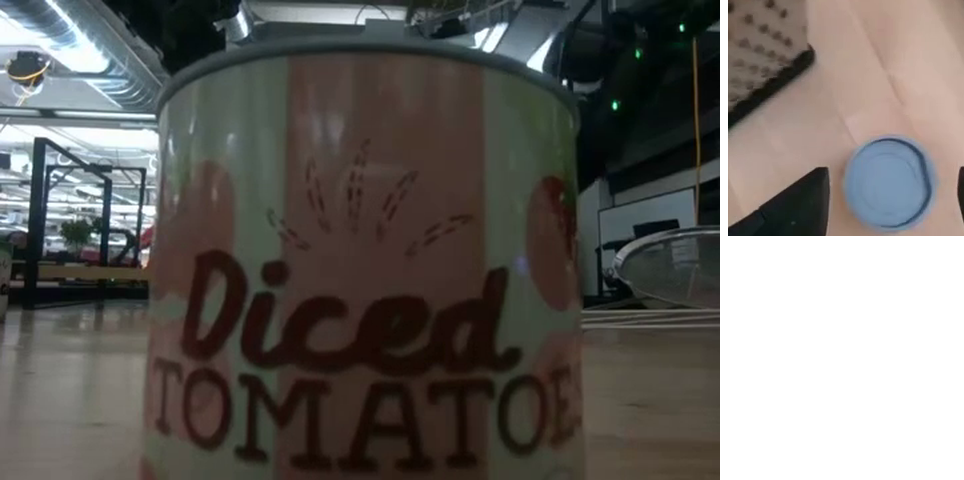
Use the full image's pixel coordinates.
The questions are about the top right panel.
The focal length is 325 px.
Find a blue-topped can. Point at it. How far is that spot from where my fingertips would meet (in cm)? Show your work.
Where the fingertips would meet: pixel (894, 188), depth ~ 10.9 cm
Blue-topped can: pixel (887, 181), depth ~ 22.9 cm
Forward = object depth - fingertip depth = 22.9 - 10.9 = 12.0 cm
Right of the fingertips ~ 0.6 cm
Down from the fingertips ~ 1.6 cm
Total distance = sqrt(forward**2 + right**2 + down**2) = sqrt(12.0**2 + 0.6**2 + 1.6**2) = 12.1 cm
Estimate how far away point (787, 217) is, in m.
0.069
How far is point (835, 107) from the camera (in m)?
0.251
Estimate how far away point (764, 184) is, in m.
0.231
